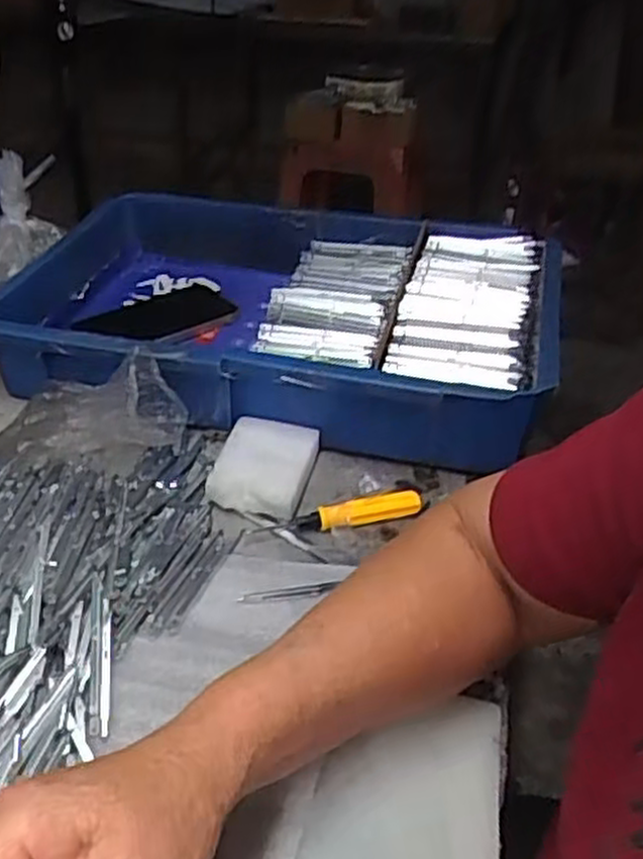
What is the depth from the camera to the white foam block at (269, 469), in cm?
55.7
